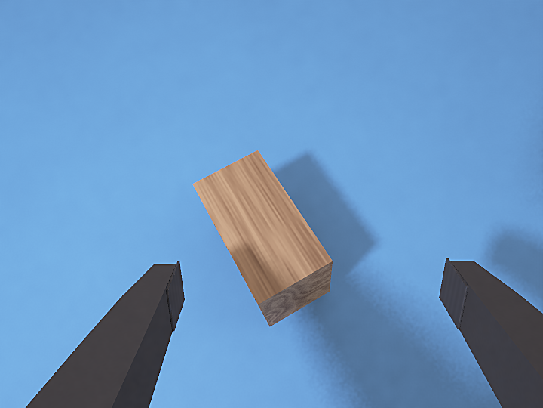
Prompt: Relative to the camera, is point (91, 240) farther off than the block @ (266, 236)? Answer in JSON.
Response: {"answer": true}

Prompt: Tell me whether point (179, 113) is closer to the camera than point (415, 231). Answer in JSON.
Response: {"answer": false}

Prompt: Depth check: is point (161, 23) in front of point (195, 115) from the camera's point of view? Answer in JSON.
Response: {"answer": false}

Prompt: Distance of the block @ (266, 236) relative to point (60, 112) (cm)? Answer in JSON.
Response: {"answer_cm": 18.3}

